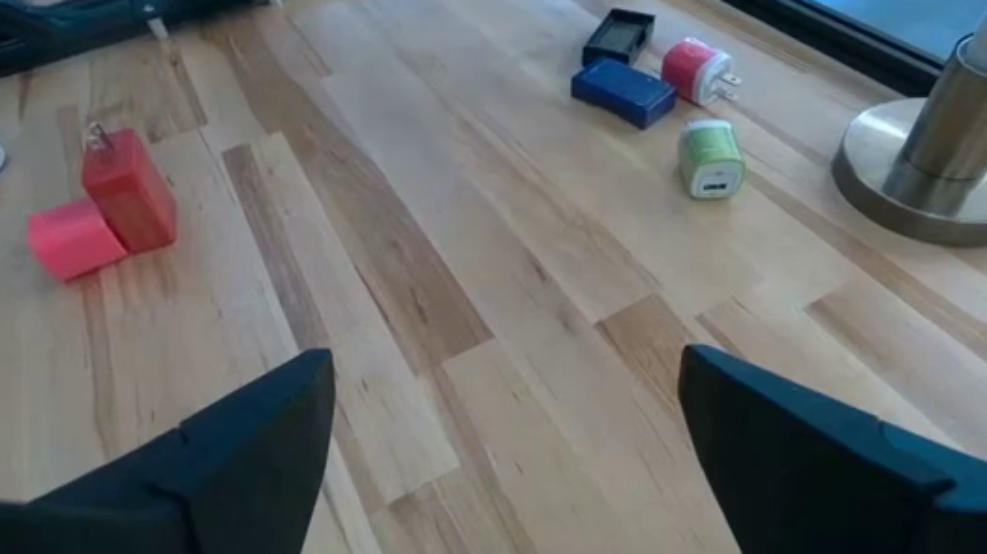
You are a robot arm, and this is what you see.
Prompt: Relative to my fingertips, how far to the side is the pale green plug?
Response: right 12.3 centimetres

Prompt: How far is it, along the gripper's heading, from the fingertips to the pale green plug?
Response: 23.3 centimetres

